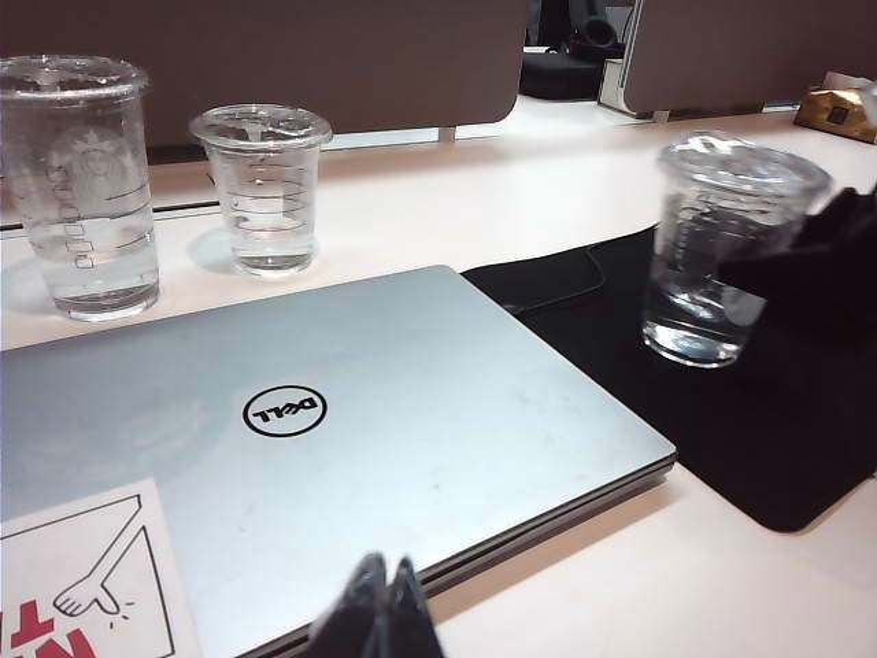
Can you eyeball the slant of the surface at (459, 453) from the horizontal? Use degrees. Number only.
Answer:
1
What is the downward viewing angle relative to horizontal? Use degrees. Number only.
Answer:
32
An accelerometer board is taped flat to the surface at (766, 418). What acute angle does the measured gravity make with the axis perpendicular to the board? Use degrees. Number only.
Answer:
0
